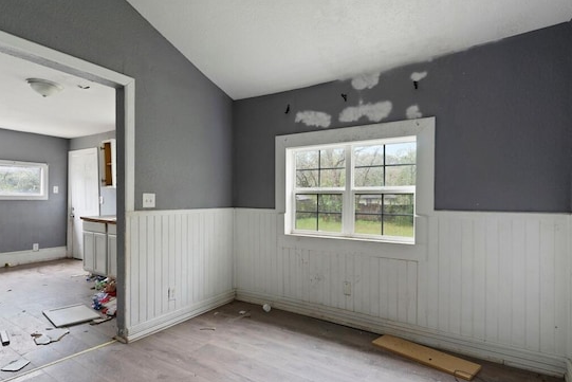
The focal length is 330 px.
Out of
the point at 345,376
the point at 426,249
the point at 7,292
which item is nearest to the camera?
the point at 345,376

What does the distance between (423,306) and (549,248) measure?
3.32 feet

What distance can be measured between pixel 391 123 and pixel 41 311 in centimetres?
406

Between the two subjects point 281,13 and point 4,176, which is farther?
point 4,176

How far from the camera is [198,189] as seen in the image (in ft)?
11.6

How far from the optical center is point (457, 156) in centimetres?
281

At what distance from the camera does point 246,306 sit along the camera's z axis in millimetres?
3756

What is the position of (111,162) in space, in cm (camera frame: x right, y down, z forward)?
(-286, -46, 526)

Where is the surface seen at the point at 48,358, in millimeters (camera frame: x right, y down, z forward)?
(-1843, 1294, 2395)

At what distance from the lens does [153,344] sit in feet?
8.89

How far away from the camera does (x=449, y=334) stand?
109 inches

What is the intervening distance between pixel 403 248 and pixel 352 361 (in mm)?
1072

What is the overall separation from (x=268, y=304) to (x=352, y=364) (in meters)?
1.42

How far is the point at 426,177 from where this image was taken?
2.92 meters

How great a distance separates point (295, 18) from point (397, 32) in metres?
0.82

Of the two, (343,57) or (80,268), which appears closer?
(343,57)

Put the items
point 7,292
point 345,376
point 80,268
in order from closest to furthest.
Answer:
point 345,376 → point 7,292 → point 80,268

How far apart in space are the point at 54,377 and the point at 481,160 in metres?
3.56

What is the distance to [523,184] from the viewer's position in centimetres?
258

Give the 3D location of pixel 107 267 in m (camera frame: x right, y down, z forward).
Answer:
(-2.44, 1.04, 4.32)

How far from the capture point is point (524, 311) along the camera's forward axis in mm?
2542

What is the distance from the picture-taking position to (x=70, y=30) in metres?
2.40

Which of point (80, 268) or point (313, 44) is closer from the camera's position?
point (313, 44)
